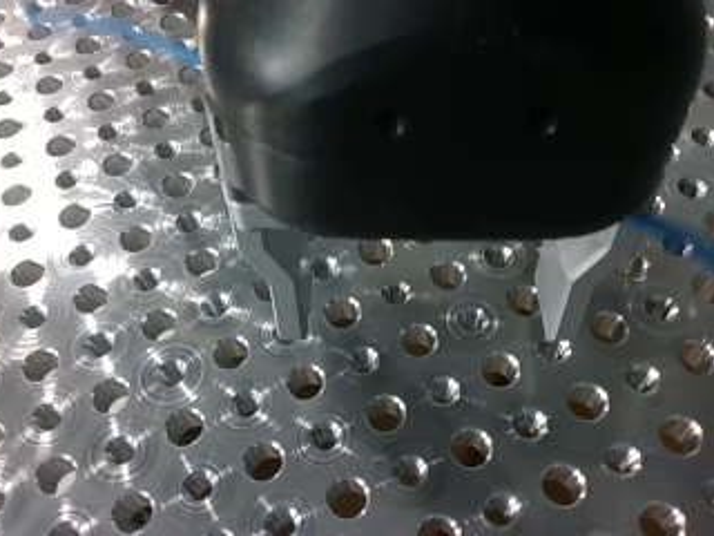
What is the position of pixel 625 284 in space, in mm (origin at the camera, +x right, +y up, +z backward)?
(67, -4, -167)

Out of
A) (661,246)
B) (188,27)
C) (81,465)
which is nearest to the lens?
(81,465)

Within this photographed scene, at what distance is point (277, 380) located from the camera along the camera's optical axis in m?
0.16

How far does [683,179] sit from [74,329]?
0.16m

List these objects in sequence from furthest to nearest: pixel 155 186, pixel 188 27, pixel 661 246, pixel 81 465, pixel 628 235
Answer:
1. pixel 188 27
2. pixel 155 186
3. pixel 661 246
4. pixel 81 465
5. pixel 628 235

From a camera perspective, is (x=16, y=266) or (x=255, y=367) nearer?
(x=255, y=367)

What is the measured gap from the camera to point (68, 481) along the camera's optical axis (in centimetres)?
14.9

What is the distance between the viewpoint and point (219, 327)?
0.17 m

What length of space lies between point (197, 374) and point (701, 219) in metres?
0.13

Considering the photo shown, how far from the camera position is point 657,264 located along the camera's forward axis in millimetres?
169

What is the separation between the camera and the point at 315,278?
174mm

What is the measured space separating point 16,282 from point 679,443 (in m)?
0.17

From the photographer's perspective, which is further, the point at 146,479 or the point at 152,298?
the point at 152,298

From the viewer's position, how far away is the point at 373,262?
7.01 inches

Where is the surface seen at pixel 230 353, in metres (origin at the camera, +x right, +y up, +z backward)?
(-0.031, -0.021, -0.167)

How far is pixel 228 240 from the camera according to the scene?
18.2 centimetres

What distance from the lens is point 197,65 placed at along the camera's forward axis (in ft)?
0.73

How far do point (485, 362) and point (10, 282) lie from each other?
0.12 m

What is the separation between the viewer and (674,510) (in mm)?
137

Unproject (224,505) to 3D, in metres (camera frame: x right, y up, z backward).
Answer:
(-0.028, -0.050, -0.143)

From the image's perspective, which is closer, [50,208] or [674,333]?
[674,333]

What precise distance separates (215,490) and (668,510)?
0.312 ft

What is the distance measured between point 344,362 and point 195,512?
1.80 inches
